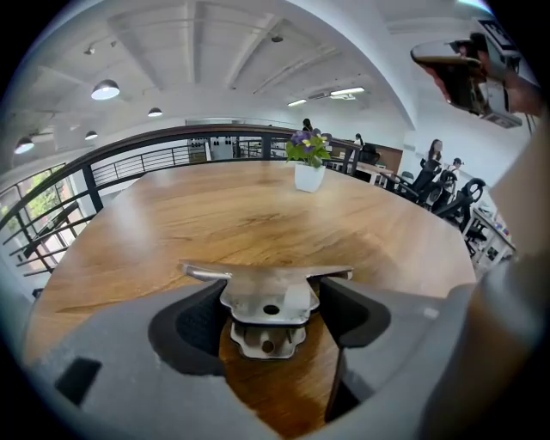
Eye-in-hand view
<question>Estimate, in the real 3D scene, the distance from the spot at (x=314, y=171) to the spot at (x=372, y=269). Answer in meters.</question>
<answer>0.247 meters</answer>
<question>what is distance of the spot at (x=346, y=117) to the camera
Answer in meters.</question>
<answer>4.201 meters</answer>
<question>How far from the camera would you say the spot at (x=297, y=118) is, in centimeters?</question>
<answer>578.1 centimeters</answer>
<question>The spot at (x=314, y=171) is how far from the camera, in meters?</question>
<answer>0.301 meters</answer>
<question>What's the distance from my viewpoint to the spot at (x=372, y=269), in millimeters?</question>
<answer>128 millimeters</answer>
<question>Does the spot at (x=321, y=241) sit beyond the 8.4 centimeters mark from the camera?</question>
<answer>yes</answer>
